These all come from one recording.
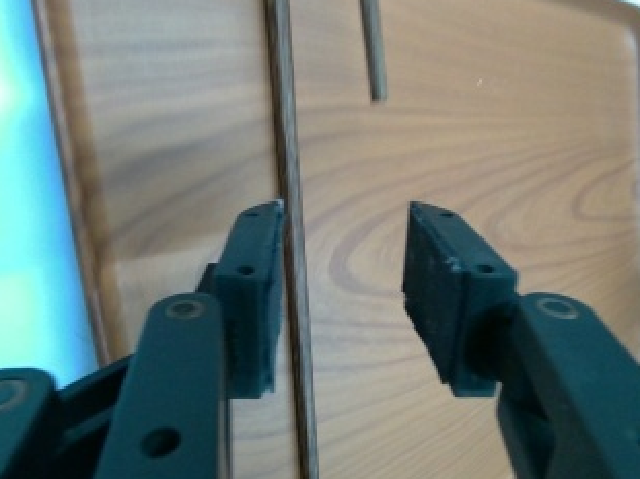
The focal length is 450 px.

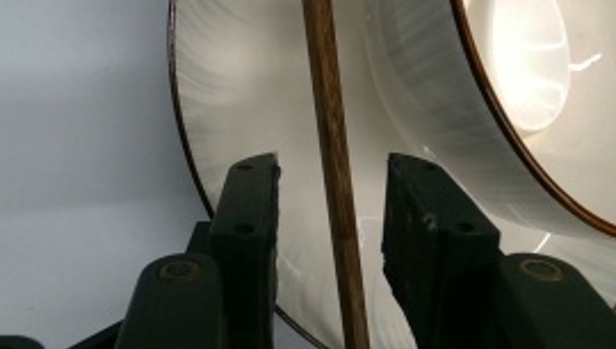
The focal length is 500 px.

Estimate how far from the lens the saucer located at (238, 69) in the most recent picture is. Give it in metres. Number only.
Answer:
0.138
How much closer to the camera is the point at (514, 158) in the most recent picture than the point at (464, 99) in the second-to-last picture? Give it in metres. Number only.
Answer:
0.106
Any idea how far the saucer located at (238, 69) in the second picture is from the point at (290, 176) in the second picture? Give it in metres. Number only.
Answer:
0.033
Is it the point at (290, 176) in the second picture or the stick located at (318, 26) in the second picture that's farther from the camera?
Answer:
point at (290, 176) in the second picture
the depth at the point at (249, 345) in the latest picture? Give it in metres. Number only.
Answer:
0.080
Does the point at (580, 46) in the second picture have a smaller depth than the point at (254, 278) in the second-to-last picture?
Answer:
no
